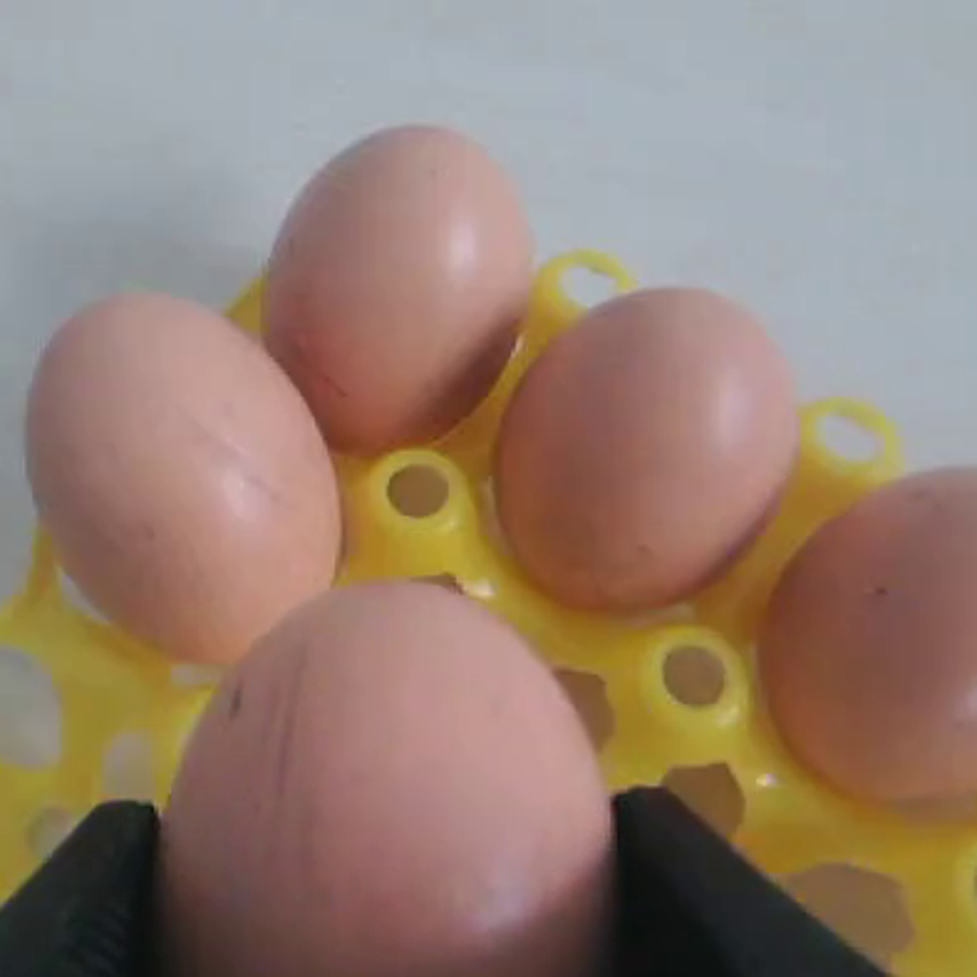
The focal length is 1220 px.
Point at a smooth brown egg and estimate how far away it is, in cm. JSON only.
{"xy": [648, 445], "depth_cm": 16.1}
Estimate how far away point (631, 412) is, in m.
0.162
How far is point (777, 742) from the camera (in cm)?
17.0
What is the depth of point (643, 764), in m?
0.169
